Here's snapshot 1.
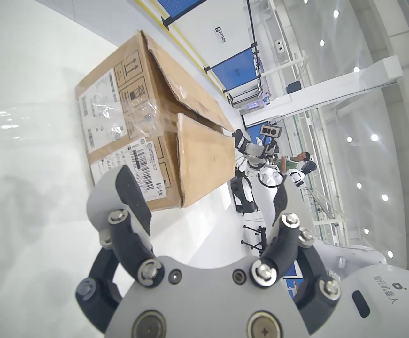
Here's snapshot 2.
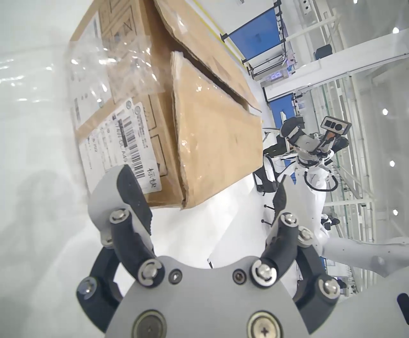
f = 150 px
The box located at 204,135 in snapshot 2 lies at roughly 0.5 feet from the camera.
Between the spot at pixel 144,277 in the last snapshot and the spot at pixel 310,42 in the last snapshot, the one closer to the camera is the spot at pixel 144,277 in the last snapshot.
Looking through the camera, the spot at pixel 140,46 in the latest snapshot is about 0.4 feet away.
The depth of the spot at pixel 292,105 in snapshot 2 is 18.8 feet.
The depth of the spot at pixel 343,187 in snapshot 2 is 22.1 feet.
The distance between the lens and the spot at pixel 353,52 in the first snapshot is 16.4 feet.
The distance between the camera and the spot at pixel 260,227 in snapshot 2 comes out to 8.9 feet.
